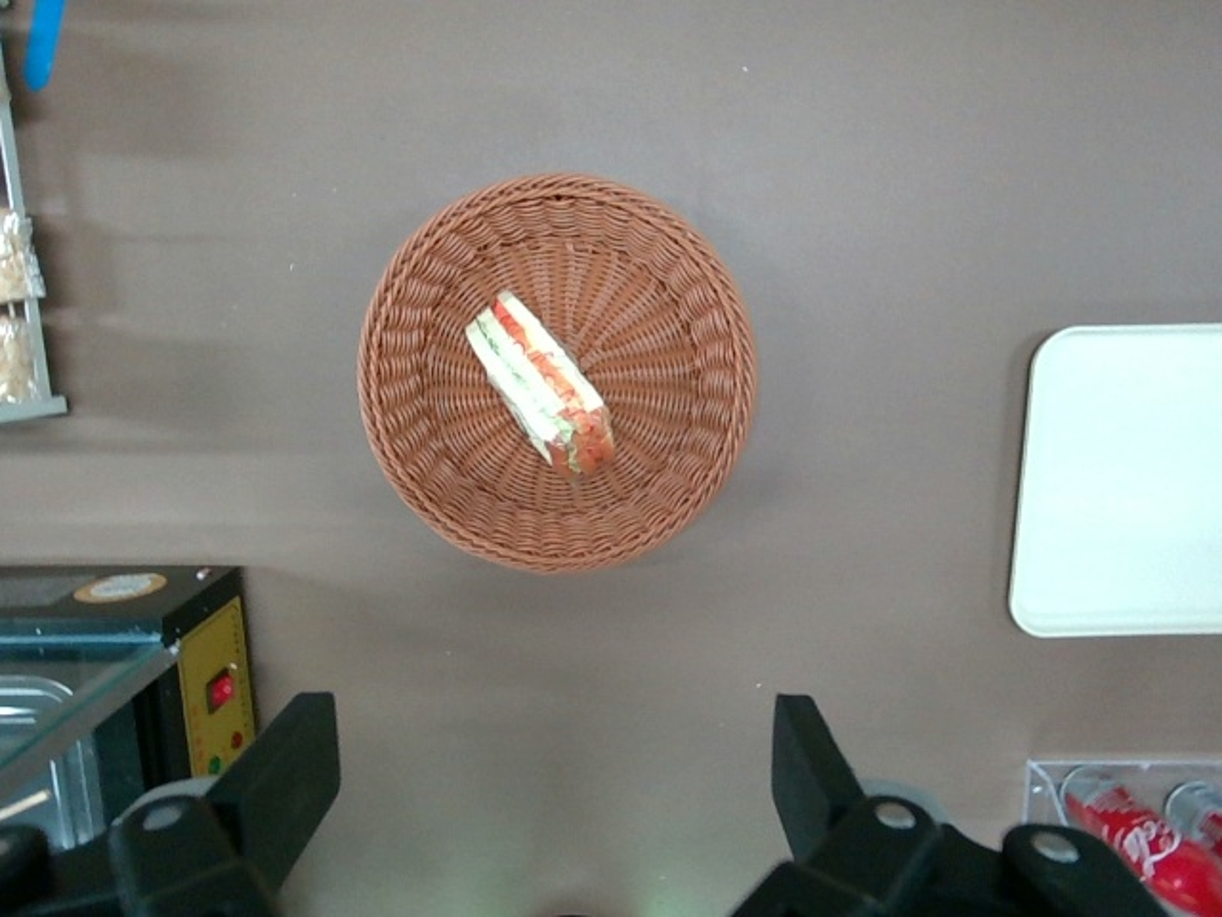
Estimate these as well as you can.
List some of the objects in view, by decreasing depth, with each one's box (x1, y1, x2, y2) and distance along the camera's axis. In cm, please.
1. clear plastic container: [1023, 758, 1222, 825]; 67.6 cm
2. white tray: [1010, 325, 1222, 636]; 62.6 cm
3. brown wicker basket: [359, 174, 756, 571]; 57.6 cm
4. gray metal rack: [0, 48, 67, 424]; 57.3 cm
5. red soda can: [1062, 766, 1222, 917]; 56.5 cm
6. packaged bread: [0, 311, 36, 403]; 56.4 cm
7. wrapped sandwich: [466, 290, 613, 478]; 49.3 cm

